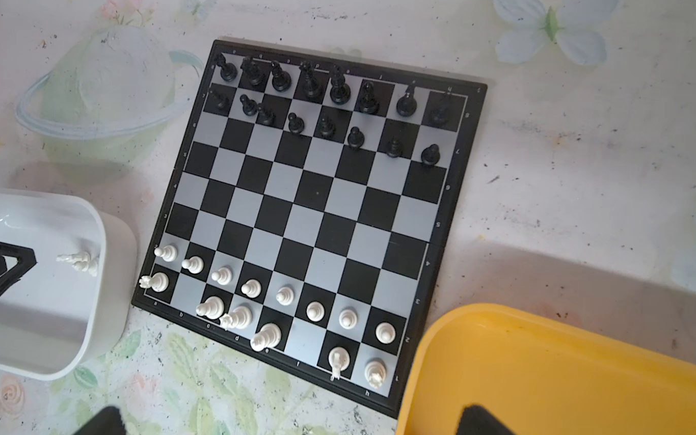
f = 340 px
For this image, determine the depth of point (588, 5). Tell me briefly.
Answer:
The picture puts point (588, 5) at a depth of 358 millimetres.
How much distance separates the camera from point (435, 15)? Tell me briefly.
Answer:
From the lens, point (435, 15) is about 369 millimetres away.
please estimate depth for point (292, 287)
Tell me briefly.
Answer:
The depth at point (292, 287) is 318 millimetres.
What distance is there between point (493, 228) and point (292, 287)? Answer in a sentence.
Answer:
A straight line from point (493, 228) to point (292, 287) would be 187 millimetres long.
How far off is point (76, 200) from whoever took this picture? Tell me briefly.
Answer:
The z-distance from the camera to point (76, 200) is 296 millimetres.
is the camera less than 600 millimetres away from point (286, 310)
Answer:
Yes
